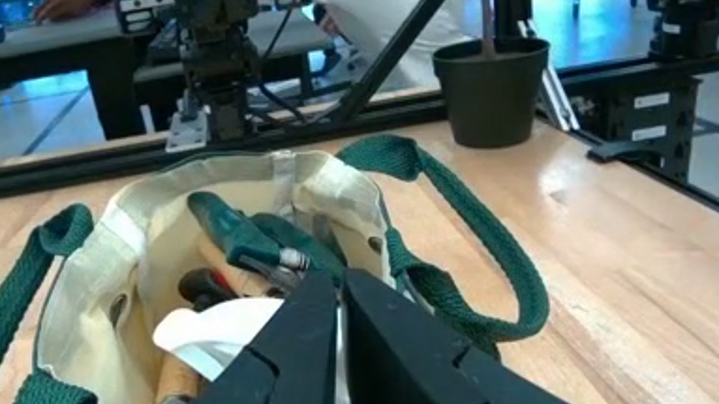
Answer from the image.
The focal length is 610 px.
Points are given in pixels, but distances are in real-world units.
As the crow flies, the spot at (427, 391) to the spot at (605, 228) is 451mm.
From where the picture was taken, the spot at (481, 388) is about 67mm away.
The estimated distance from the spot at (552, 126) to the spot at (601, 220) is 245mm.
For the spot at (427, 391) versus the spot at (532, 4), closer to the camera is the spot at (427, 391).
